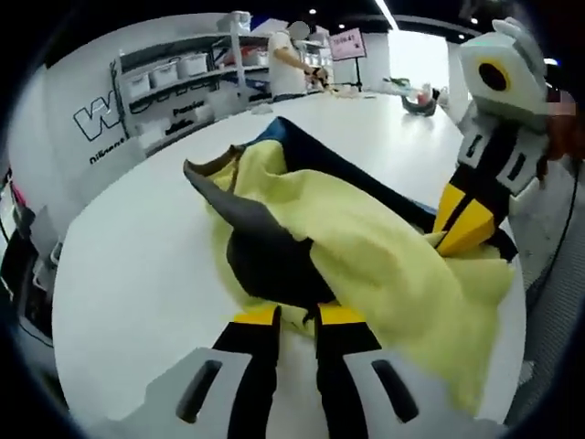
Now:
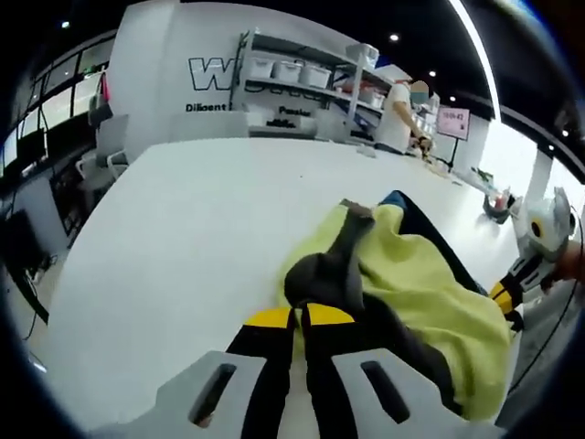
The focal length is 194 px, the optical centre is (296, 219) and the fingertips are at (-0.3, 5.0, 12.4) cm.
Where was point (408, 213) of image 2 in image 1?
[290, 144]
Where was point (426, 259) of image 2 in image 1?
[325, 195]
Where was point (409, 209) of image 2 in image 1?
[293, 139]
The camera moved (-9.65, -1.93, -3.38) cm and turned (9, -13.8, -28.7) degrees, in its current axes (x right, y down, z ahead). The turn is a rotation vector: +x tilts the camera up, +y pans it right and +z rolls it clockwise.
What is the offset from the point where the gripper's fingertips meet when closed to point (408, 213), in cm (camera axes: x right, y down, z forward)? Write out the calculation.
Match in image 1: (290, 144)
Lens distortion: too large to triangulate
Depth by eye ≈ 26.7 cm
Right of the camera ≈ 17.4 cm
Down from the camera ≈ -0.9 cm
Offset = (right, down, depth) - fingertips = (17.4, -0.9, 26.7) - (-0.3, 5.0, 12.4) = (17.7, -5.9, 14.3) cm
Is that point where the fingertips would close? no
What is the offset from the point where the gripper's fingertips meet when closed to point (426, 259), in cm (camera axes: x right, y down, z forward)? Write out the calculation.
Match in image 1: (325, 195)
Lens distortion: too large to triangulate
Depth by eye ≈ 20.4 cm
Right of the camera ≈ 16.6 cm
Down from the camera ≈ 5.1 cm
Offset = (right, down, depth) - fingertips = (16.6, 5.1, 20.4) - (-0.3, 5.0, 12.4) = (16.9, 0.1, 8.0) cm
Is that point where the fingertips would close? no
